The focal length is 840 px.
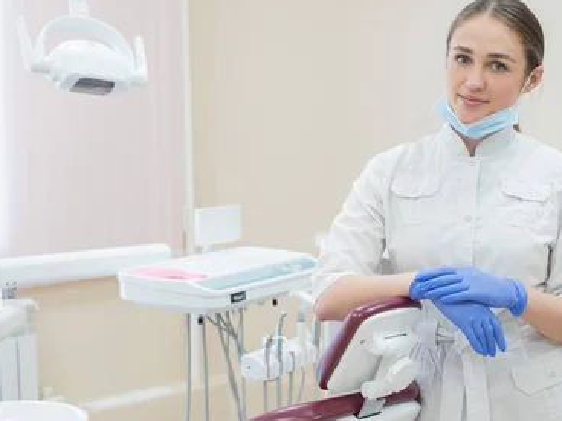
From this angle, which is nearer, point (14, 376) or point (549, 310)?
point (549, 310)

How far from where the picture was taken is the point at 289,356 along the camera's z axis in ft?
7.22

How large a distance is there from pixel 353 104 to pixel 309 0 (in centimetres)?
48

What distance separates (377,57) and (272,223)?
2.68ft

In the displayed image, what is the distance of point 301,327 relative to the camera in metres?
2.32

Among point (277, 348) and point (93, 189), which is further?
point (93, 189)

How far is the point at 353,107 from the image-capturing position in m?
3.62

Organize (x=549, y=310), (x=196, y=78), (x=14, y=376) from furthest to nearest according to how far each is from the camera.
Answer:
(x=196, y=78)
(x=14, y=376)
(x=549, y=310)

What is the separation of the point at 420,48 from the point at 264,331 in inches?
52.4

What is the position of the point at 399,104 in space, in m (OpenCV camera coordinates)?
(0.48, -0.43, 3.43)

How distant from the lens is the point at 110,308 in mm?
3177

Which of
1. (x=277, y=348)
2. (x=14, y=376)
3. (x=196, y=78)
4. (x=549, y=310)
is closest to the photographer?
(x=549, y=310)

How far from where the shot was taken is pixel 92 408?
310cm

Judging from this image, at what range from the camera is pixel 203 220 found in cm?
227

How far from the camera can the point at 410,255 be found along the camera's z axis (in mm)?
1436

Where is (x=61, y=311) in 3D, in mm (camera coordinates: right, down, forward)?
(-802, 372, 3040)

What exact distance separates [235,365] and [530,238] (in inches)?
87.8

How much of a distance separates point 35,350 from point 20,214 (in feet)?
1.58

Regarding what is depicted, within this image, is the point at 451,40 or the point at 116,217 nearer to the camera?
the point at 451,40

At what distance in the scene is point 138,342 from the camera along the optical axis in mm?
3267

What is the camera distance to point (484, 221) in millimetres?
1409

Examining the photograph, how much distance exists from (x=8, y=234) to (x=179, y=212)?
71cm

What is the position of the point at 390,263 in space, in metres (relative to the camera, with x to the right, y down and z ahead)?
(0.20, 0.09, 1.53)
